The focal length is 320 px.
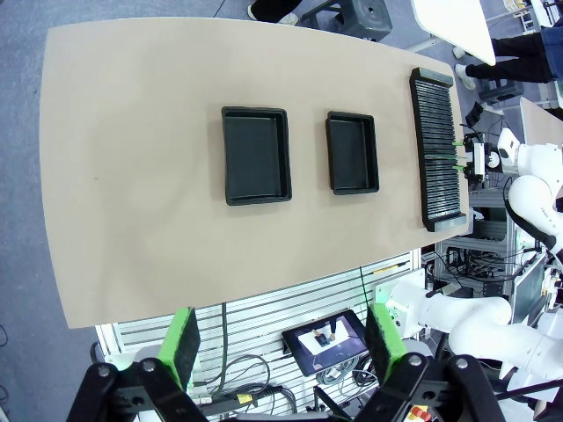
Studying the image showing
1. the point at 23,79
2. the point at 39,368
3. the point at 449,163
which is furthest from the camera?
the point at 39,368

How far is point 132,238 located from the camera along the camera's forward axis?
541mm

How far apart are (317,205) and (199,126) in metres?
0.309

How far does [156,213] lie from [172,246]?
71mm

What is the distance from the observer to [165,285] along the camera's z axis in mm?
572

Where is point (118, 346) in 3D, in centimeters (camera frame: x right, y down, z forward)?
(-39.8, 32.1, 65.4)

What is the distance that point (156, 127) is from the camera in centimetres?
54.6

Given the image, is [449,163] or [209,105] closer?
[209,105]

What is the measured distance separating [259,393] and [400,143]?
31.58 inches

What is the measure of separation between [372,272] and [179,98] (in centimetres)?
75.3

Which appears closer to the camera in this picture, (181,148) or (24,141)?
(181,148)

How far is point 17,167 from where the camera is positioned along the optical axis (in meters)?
1.038

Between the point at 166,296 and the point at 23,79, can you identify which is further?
the point at 23,79

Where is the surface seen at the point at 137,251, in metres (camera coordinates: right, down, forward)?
(-0.268, 0.068, 0.546)

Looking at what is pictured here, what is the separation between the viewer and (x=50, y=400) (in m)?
1.117

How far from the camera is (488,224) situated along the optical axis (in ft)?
6.254

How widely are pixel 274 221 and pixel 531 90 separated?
15.646 feet

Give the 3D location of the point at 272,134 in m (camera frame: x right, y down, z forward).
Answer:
(-0.020, -0.168, 0.650)

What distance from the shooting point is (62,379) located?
1.156m

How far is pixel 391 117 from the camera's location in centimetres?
79.9

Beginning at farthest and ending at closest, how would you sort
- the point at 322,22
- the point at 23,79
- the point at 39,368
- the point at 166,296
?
the point at 322,22
the point at 39,368
the point at 23,79
the point at 166,296

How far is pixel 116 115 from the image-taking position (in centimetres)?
51.0

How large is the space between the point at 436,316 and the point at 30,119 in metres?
1.755
